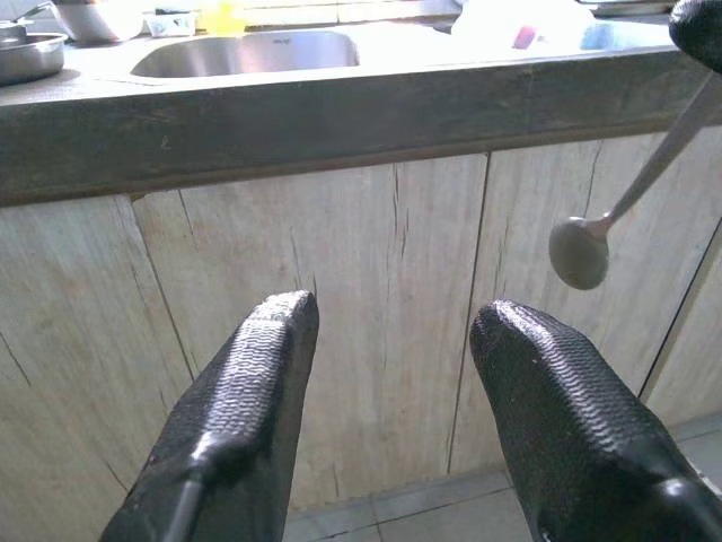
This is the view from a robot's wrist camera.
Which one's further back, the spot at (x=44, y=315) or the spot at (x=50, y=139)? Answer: spot at (x=44, y=315)
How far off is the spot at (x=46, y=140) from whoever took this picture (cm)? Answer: 39.0
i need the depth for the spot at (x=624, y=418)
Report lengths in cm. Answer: 6.1
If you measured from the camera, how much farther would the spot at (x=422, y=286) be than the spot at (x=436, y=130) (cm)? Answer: 13.0
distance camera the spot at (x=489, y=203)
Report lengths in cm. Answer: 54.6
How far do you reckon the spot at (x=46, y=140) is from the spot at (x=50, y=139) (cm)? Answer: 0.3
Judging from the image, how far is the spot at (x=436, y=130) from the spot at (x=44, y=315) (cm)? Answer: 46.8
